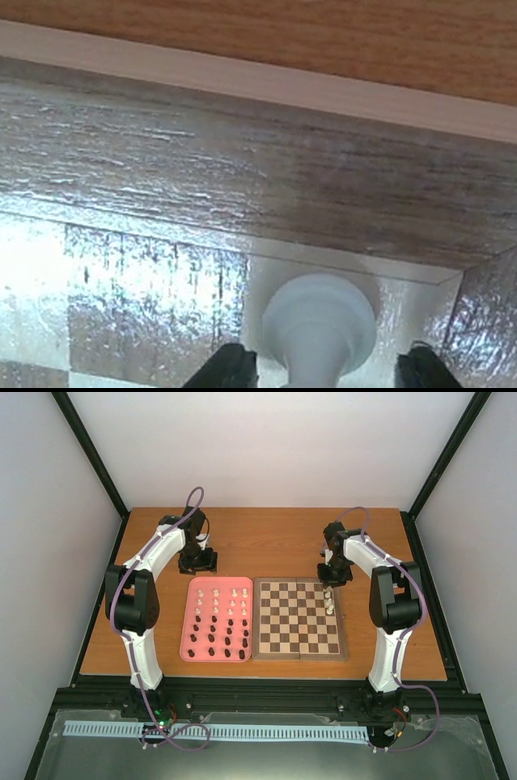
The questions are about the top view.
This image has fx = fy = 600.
(1) What's the camera's distance to the board at column 140, row 155 (cm)? No need to be exact. Tell me briefly.
Solution: Depth: 9 cm.
(2) Looking at this photo, what's the depth of the point at column 43, row 169 (cm)? No need to be exact. Tell me briefly.
Solution: 10 cm, roughly.
(3) Estimate the camera's range to the point at column 259, row 264. Give it in cm. No need to be exact. Tell me briefly.
Solution: Estimated at 10 cm.
(4) Depth to the point at column 111, row 79, please. Give it in cm. No need to be exact. Tell me briefly.
Solution: Approximately 9 cm.
(5) What distance separates the point at column 411, row 115 from the camera (cm)? No need to be exact. Tell me briefly.
Solution: 9 cm.
(6) How long would a straight line from the board at column 140, row 155 to the point at column 411, row 115 be (cm)? No need to be exact. Answer in a sentence.
Solution: I get 4 cm.
